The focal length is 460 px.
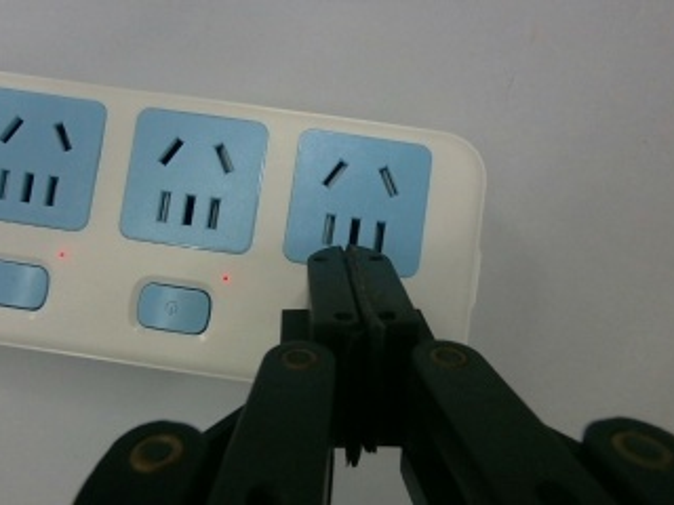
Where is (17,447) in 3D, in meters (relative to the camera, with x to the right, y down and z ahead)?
(-0.099, 0.061, 0.134)

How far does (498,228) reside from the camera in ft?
0.487

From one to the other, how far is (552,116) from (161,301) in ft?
0.438

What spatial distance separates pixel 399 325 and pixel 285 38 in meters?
0.112

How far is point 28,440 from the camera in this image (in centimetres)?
13.5

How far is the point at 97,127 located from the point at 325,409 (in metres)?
0.096

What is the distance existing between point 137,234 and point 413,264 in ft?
0.230

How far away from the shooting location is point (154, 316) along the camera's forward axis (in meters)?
0.111

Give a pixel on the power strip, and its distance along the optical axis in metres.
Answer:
(175, 211), 0.113 metres

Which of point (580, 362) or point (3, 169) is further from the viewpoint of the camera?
point (580, 362)

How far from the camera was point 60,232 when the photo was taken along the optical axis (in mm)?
111

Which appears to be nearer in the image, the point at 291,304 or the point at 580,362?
the point at 291,304

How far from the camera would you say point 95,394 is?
0.137 m

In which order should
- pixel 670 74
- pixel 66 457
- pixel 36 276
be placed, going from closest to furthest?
pixel 36 276 < pixel 66 457 < pixel 670 74

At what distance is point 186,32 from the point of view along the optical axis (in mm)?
146

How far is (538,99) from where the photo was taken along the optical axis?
15.2 cm

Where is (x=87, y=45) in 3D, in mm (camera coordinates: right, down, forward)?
(-82, -69, 144)

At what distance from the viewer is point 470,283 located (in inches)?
4.65
